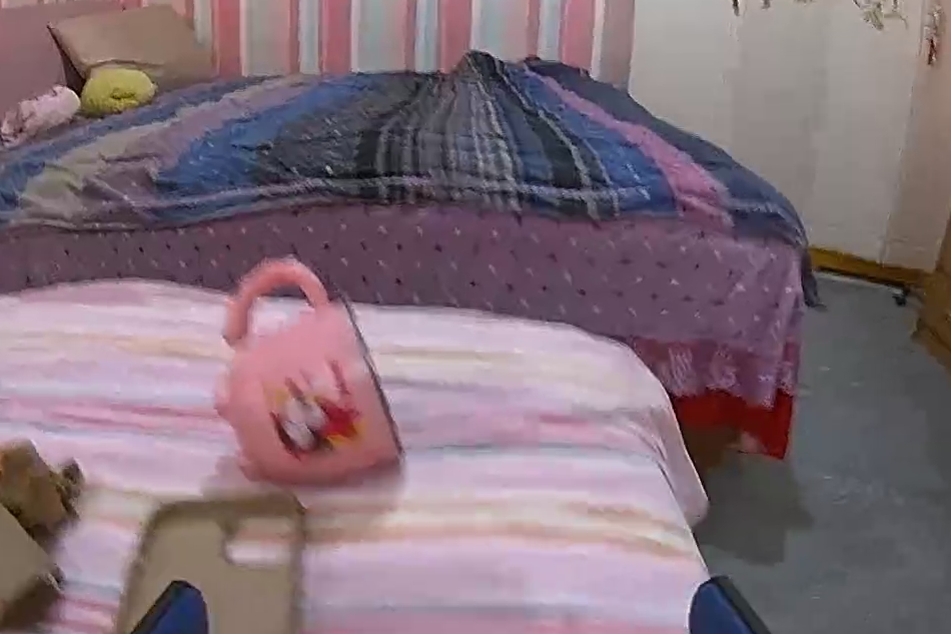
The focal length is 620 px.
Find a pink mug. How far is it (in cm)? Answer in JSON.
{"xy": [301, 401], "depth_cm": 25.7}
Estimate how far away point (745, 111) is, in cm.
184.4
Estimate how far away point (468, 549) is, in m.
0.252
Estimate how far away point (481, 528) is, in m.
0.263
